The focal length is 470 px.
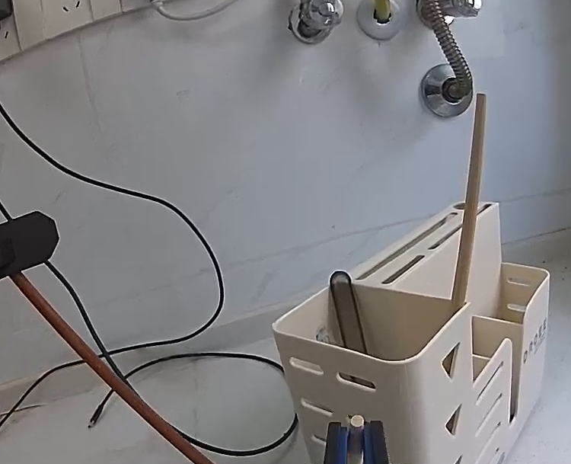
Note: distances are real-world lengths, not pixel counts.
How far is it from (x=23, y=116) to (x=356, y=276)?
0.41 meters

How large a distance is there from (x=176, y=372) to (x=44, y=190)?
0.26 metres

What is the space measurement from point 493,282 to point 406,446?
0.19m

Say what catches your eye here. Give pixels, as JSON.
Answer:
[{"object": "brown chopstick", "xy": [141, 398]}]

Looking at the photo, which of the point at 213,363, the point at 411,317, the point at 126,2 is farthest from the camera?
the point at 213,363

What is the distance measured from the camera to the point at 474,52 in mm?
496

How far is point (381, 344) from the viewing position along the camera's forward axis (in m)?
0.23

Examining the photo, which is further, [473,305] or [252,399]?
[252,399]

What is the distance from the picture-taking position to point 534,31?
49.6 centimetres

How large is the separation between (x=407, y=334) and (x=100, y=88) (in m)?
0.40

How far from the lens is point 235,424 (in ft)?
1.33

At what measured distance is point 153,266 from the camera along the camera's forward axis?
0.51 m

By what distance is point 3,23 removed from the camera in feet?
1.31

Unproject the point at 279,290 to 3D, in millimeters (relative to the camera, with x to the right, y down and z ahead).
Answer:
(-7, 67, 535)

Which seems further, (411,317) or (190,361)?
(190,361)

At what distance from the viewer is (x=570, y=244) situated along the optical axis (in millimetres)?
585

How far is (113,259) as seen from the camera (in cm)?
49.7

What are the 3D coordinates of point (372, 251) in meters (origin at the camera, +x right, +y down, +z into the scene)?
(0.101, 0.022, 0.538)
